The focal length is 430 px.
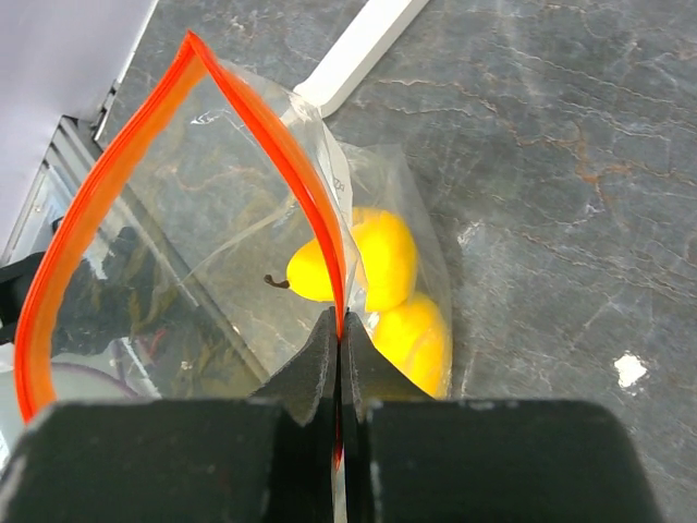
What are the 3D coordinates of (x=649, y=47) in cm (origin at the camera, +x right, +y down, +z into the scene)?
(18.3, -13.0, 25.4)

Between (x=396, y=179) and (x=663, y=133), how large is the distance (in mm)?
172

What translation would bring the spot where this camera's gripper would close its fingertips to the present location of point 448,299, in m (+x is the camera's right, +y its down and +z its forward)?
(0.077, 0.006, 0.166)

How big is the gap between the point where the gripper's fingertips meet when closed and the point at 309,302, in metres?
0.229

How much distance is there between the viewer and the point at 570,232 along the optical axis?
0.904 ft

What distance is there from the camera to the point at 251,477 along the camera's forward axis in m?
0.031

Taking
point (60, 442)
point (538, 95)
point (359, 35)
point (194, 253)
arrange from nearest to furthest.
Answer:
1. point (60, 442)
2. point (538, 95)
3. point (359, 35)
4. point (194, 253)

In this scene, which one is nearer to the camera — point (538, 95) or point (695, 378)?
point (695, 378)

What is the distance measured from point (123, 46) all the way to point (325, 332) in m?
0.582

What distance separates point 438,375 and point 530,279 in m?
0.090

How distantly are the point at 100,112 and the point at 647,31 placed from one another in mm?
607

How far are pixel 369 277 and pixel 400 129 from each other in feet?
0.448

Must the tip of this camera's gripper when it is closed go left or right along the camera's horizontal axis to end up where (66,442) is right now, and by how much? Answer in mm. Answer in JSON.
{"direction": "left", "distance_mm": 20}

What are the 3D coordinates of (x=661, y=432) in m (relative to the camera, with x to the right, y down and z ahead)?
(0.189, 0.101, 0.252)

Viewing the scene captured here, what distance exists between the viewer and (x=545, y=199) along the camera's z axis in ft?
0.929

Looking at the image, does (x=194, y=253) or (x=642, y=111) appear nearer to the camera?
(x=642, y=111)

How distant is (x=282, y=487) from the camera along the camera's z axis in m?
0.041

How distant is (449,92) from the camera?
0.314 m

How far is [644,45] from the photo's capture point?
255 mm

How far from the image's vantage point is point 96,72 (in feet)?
1.849

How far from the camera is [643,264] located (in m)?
0.256

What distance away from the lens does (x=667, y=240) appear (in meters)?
0.250

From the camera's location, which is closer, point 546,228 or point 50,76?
point 546,228

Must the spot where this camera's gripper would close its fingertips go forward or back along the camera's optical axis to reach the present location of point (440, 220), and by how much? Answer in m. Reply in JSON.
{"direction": "forward", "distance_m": 0.169}

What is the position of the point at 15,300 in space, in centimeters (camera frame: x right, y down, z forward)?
(-26.6, 3.0, 33.8)

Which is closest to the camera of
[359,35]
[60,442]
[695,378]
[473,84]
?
[60,442]

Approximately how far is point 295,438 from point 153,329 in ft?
1.533
